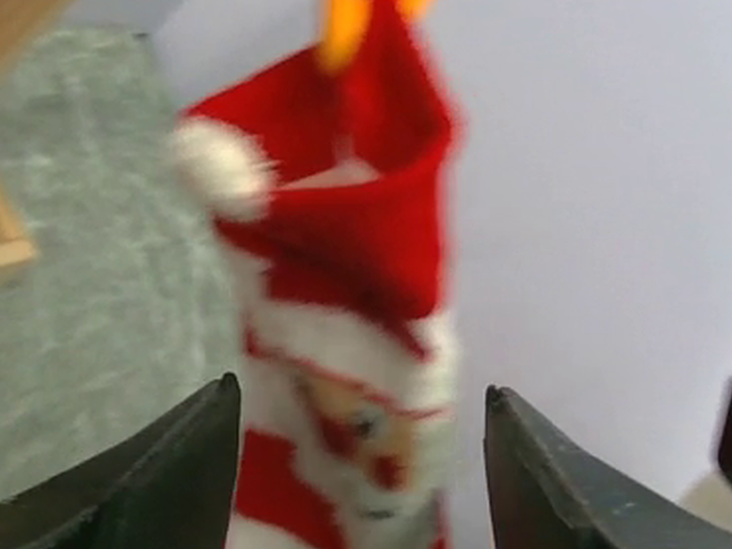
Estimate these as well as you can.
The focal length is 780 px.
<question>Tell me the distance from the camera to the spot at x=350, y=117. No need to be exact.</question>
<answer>14 centimetres</answer>
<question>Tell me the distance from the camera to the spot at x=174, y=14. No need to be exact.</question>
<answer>85 centimetres</answer>
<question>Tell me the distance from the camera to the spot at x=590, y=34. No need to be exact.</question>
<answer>68 centimetres</answer>
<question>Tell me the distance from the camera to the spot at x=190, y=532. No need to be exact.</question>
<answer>12 centimetres</answer>
